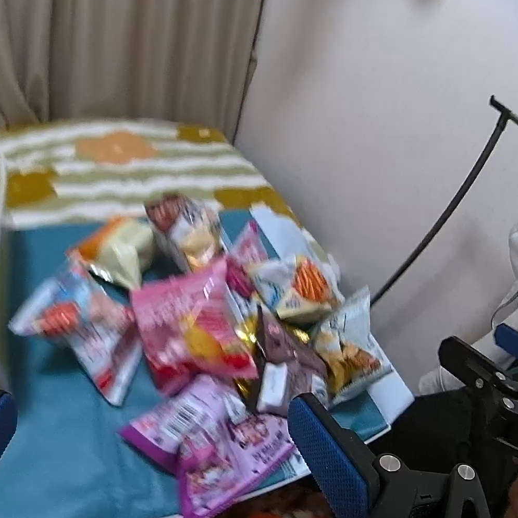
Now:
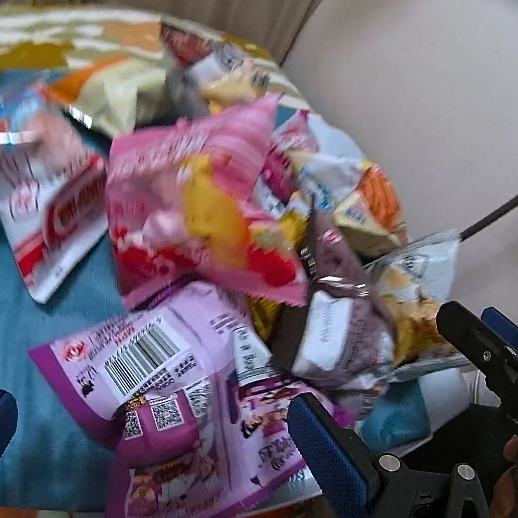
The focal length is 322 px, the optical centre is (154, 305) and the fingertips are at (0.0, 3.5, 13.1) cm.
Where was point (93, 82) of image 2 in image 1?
[105, 247]
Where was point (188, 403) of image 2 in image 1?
[209, 435]
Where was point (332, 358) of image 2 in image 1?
[279, 398]
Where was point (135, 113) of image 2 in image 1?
[138, 266]
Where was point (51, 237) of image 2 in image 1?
[114, 366]
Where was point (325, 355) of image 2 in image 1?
[275, 398]
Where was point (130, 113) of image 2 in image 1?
[135, 267]
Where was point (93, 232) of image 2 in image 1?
[133, 356]
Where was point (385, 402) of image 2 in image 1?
[345, 414]
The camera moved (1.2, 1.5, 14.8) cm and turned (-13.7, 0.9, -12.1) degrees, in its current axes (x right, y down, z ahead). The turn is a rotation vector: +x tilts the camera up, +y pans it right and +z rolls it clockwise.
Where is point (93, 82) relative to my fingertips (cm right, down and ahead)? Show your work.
In image 1: (105, 247)
Lens distortion: too large to triangulate
Estimated depth ≈ 22.0 cm
Right of the camera ≈ -5.2 cm
Down from the camera ≈ -18.7 cm
From the fingertips = (right, down, depth) − fingertips = (-5.2, -18.7, 22.0) − (0.0, 3.5, 13.1) = (-5.2, -22.2, 8.9) cm
Is that point where the fingertips would close? no
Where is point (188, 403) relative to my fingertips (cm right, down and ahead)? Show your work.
In image 1: (209, 435)
Lens distortion: too large to triangulate
Estimated depth ≈ 13.9 cm
Right of the camera ≈ 1.5 cm
Down from the camera ≈ 4.4 cm
From the fingertips = (right, down, depth) − fingertips = (1.5, 4.4, 13.9) − (0.0, 3.5, 13.1) = (1.5, 0.9, 0.8) cm
Is that point where the fingertips would close? maybe
